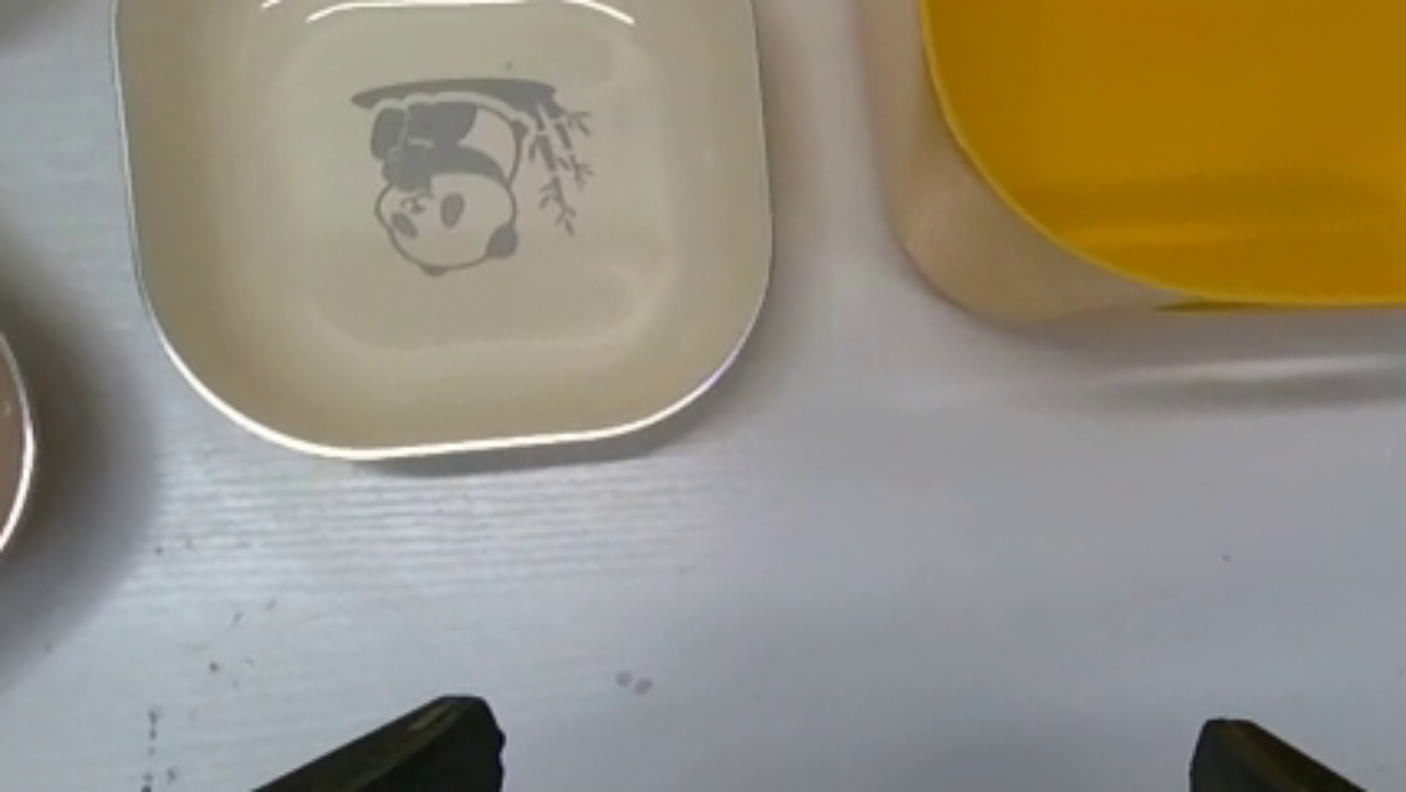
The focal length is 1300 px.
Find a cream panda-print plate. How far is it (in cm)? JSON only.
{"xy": [441, 70], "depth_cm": 32.7}
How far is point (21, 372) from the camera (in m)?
0.312
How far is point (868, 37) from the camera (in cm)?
33.5
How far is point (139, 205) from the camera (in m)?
0.300
